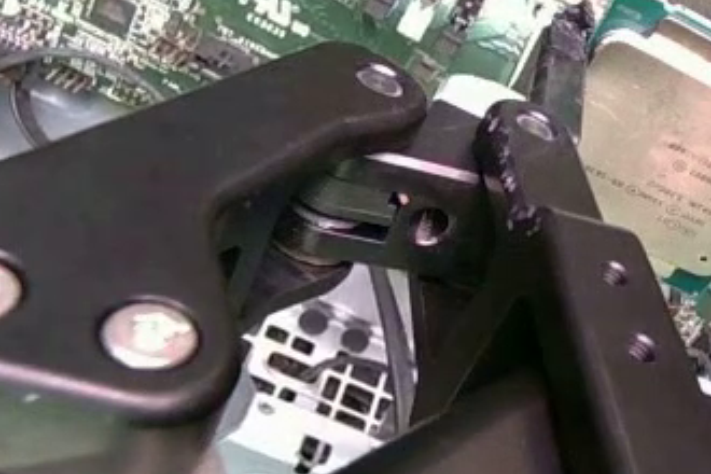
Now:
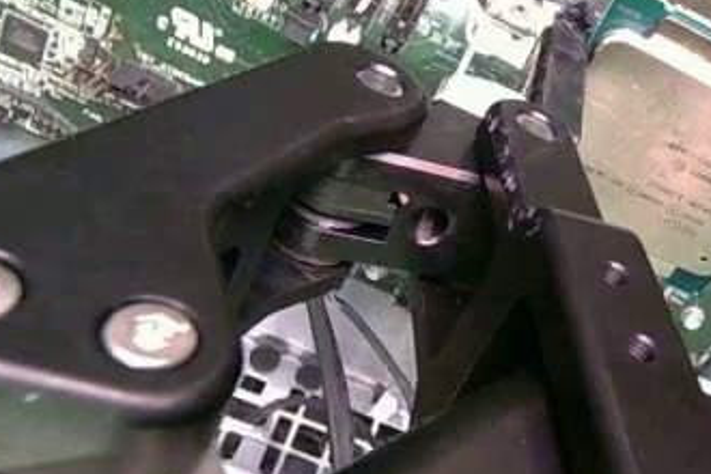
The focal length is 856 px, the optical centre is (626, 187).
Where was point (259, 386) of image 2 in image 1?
[309, 348]
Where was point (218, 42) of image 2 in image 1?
[295, 17]
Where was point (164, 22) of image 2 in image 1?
out of view
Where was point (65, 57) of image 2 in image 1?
[150, 29]
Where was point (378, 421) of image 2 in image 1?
hidden
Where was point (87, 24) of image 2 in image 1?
out of view
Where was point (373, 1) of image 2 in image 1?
out of view
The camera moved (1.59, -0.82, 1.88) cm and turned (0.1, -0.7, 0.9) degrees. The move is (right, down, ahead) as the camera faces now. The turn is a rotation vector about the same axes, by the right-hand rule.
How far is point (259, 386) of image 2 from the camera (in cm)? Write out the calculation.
In image 1: (309, 348)
Lens distortion: small
Without the rotation = (309, 348) rotated by (-0.1, 0.7, -0.9) degrees = (323, 354)
Shift in x = 323 - 259 = 64 px
Pixels from centre = 323 - 626 = -303 px
Depth = (focal length · move right - pixels from centre · move ahead) / shift = (856 · 1.59 - (-303) · 1.88) / 64 = (1361.04 - (-569.64)) / 64 = 1930.68 / 64 = 30.2 cm
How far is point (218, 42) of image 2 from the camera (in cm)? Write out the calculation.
In image 1: (295, 17)
Lens distortion: small
Without the rotation = (295, 17) rotated by (-0.1, 0.7, -0.9) degrees = (304, 24)
Shift in x = 304 - 218 = 86 px
Pixels from centre = 304 - 626 = -322 px
Depth = (focal length · move right - pixels from centre · move ahead) / shift = (856 · 1.59 - (-322) · 1.88) / 86 = (1361.04 - (-605.36)) / 86 = 1966.4 / 86 = 22.9 cm
